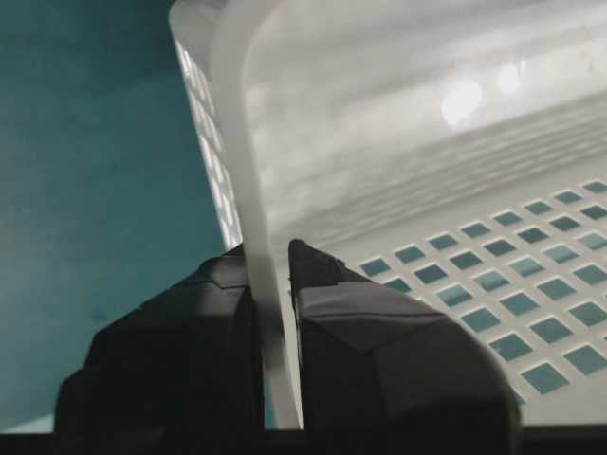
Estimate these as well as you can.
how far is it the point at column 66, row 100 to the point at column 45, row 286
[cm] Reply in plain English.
Estimated: 7.4 cm.
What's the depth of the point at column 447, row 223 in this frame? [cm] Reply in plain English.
I'd say 24.9 cm.
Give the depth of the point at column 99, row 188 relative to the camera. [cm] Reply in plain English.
Around 23.1 cm.
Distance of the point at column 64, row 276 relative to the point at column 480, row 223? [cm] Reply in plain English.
About 16.9 cm apart.
